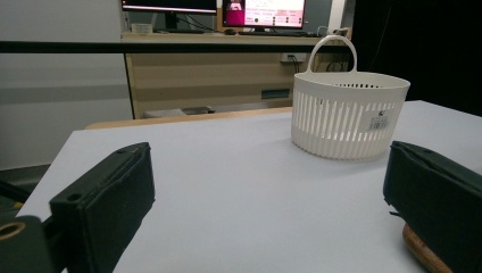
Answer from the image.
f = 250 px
(1) To be placed on the basket at pixel x=347, y=102, does the handle at pixel x=332, y=36 have to go down or up in the frame?
Solution: down
(2) Assess: is the basket at pixel x=347, y=102 too wide for a finger spread of 80mm? (yes/no)
Solution: yes
(3) Move the basket at pixel x=347, y=102, not the camera: which way, horizontally, gets it centred in the image?
Solution: left
